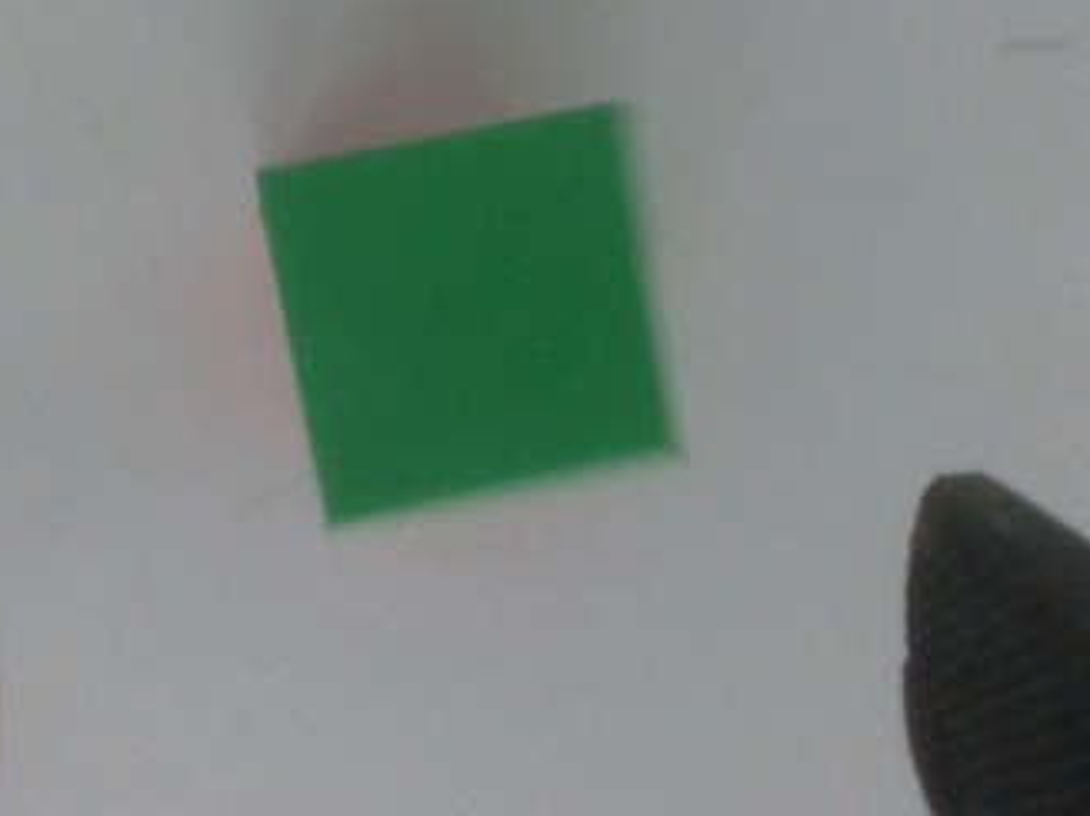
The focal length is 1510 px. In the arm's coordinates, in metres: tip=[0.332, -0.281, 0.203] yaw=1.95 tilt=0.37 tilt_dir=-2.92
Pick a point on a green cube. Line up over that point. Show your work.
Green cube: at (458, 234)
Going straight down, the gripper lands at: (403, 431)
Offset right in the picture ≈ 0.008 m
Offset up in the picture ≈ 0.026 m
Picture right, in the arm's axes = (cos(yaw), sin(yaw)) = (cos(1.95), sin(1.95)) = (-0.370, 0.929)
Picture up, in the arm's axes = (-sin(yaw), cos(yaw)) = (-0.929, -0.370)
Move = offset right × picture right + offset up × picture up = 0.008 × (-0.370, 0.929) + 0.026 × (-0.929, -0.370) = (-0.027, -0.002) m
Target = tip + move = (0.332, -0.281) + (-0.027, -0.002) = (0.305, -0.283) m
Length of the move = √((-0.027)² + (-0.002)²) = 0.027 m
Lined up before moving (within 0.02 m)? 0.027 ≥ 0.02, so no
